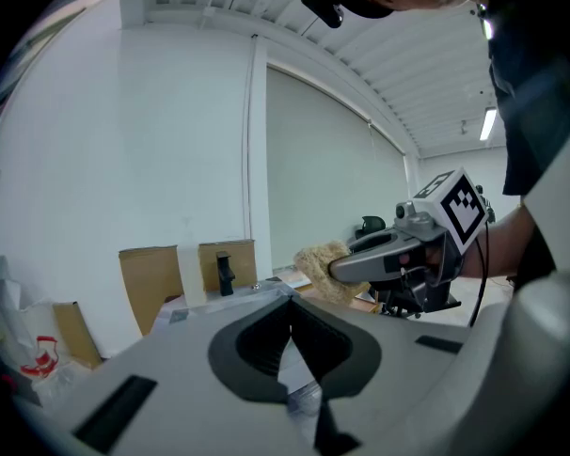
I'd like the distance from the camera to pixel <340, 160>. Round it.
~136 centimetres
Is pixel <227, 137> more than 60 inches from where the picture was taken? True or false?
false
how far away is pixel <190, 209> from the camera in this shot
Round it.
~56 centimetres
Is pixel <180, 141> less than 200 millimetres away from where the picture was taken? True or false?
false
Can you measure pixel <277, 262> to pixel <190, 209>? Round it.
~65 centimetres
